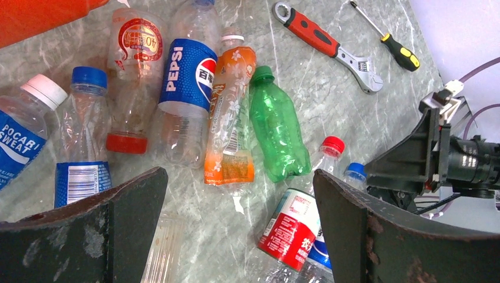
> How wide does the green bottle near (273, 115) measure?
2 inches
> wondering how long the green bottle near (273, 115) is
6 inches
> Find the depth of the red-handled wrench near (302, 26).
16 inches
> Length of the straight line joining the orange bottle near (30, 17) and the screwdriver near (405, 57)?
24 inches
